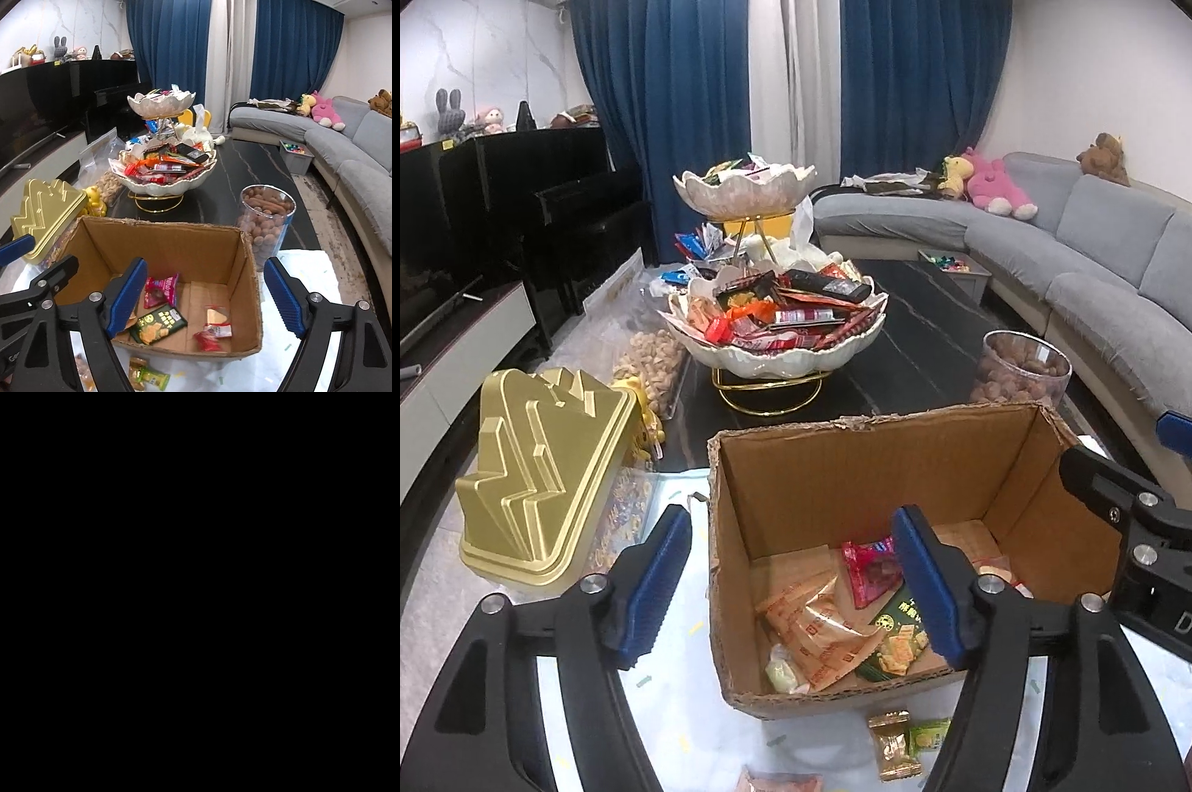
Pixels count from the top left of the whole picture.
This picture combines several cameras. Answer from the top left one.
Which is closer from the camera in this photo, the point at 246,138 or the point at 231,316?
the point at 231,316

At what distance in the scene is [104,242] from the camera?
10.06 inches

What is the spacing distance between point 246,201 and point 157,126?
0.688 meters

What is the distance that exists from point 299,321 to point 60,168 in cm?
160.3

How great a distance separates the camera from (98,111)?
145.5 centimetres

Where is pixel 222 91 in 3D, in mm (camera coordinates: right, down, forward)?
(318, -1341, 2095)

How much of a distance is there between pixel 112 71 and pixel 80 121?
2.801 ft

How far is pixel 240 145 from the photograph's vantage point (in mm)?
888

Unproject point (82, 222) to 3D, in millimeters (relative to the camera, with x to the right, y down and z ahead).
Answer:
(-166, 36, 234)

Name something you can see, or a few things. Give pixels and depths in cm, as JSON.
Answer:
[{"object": "cardboard box", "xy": [244, 265], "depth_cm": 20.5}]

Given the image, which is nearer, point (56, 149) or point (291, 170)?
point (56, 149)

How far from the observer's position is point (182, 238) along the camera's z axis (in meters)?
0.234

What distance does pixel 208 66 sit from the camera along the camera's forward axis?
1.928 metres

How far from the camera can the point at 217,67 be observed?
1.919 meters

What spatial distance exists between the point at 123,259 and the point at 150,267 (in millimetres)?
48

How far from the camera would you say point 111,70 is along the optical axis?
5.438ft

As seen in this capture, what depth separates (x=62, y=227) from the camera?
29.6 centimetres

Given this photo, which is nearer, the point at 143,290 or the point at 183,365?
the point at 183,365
